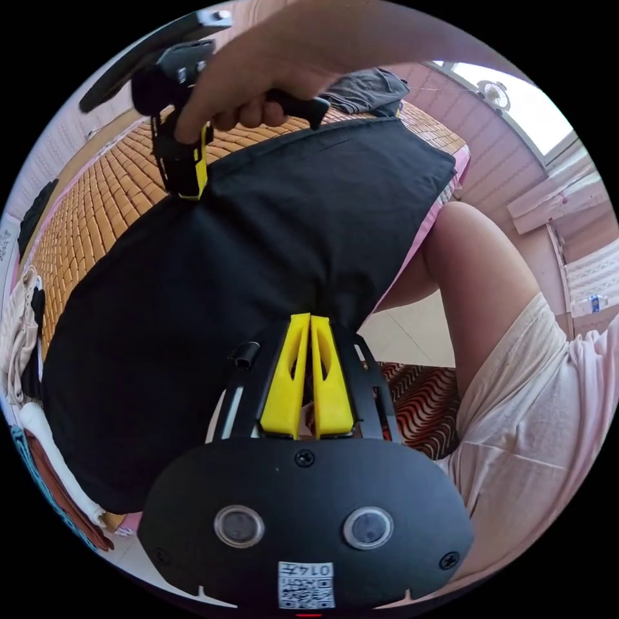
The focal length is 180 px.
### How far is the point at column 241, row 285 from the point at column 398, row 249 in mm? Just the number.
183

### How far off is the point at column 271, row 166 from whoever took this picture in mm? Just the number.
173

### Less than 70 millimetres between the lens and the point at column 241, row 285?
no

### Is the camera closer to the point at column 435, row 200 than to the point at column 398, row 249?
no

